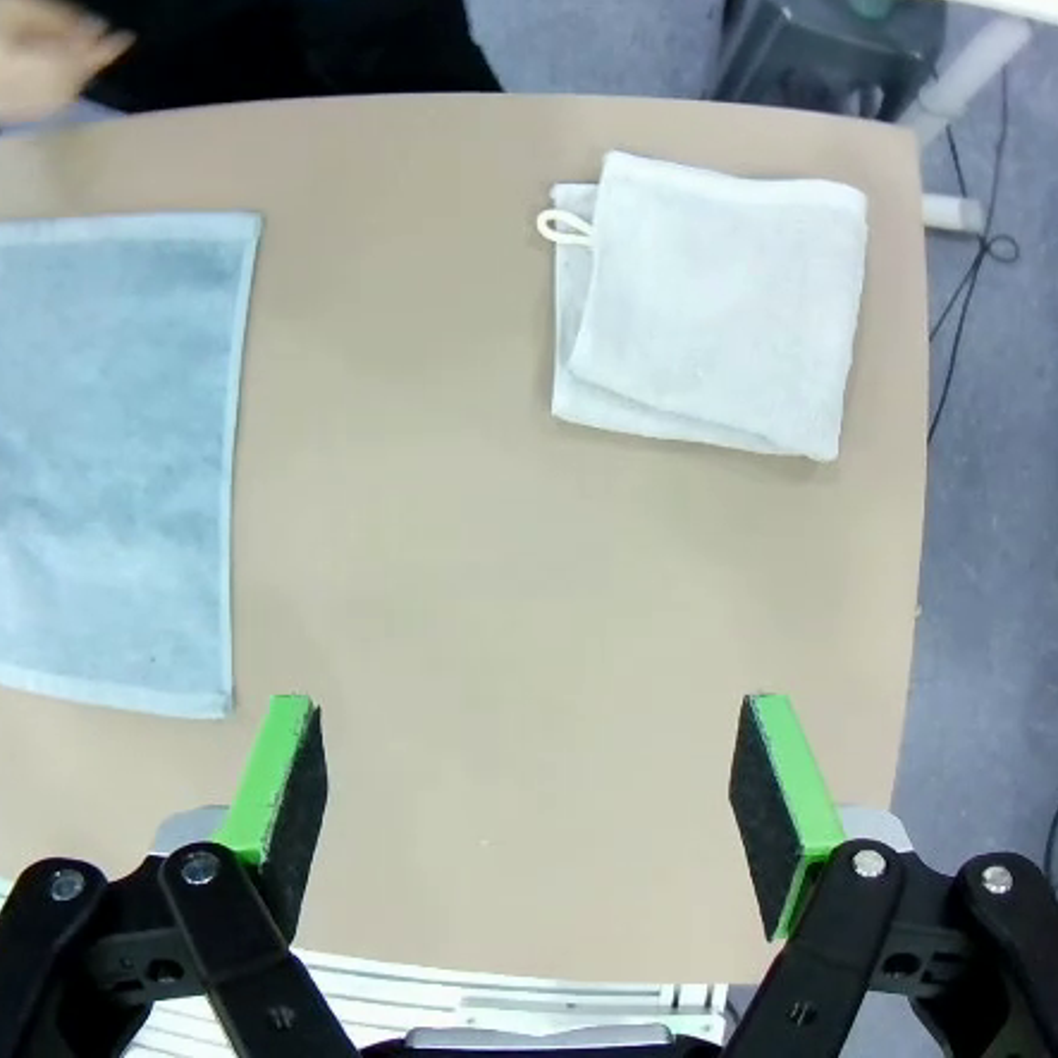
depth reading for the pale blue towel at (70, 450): 22.2 inches
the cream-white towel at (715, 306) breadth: 7.4 inches
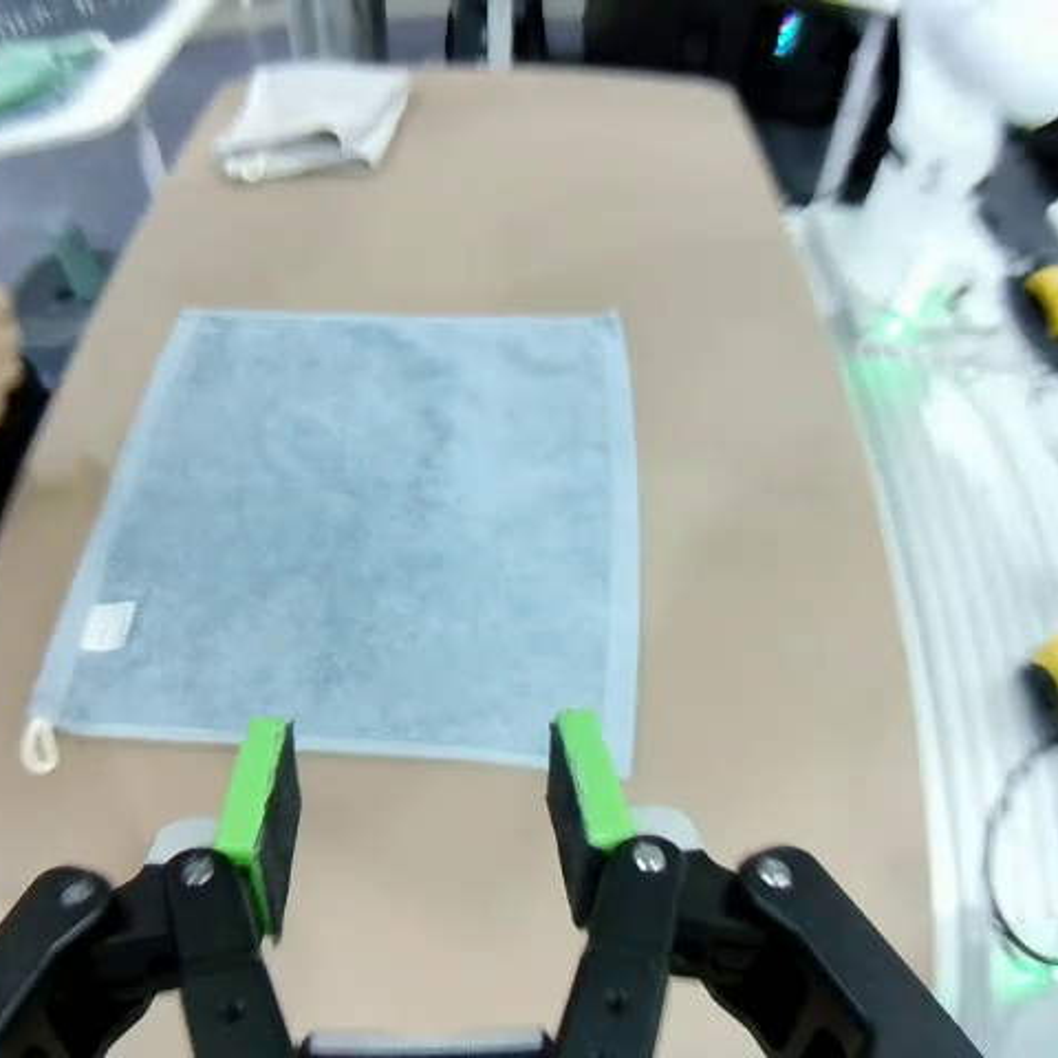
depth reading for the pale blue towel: 19.2 inches
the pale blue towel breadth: 13.7 inches
